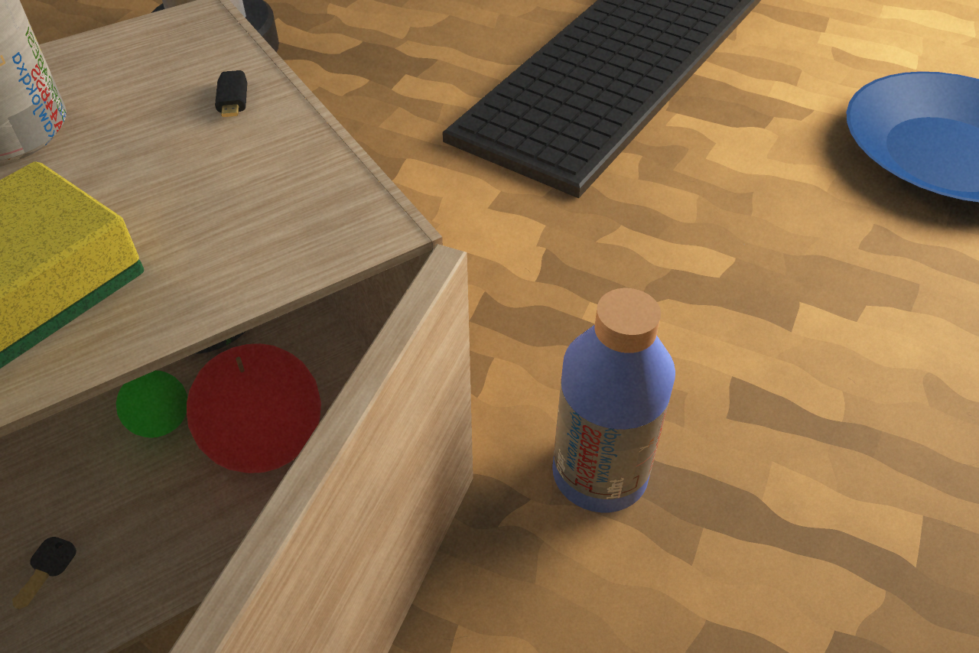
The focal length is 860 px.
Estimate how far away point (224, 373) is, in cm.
46.7
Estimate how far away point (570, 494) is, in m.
0.492
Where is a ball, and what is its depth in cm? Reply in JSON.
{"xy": [152, 404], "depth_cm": 49.4}
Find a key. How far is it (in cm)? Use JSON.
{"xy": [45, 567], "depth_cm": 46.1}
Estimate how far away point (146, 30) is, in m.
0.487
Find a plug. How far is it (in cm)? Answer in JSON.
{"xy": [231, 93], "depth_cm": 43.3}
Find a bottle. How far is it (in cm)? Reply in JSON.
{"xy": [613, 404], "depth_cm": 41.9}
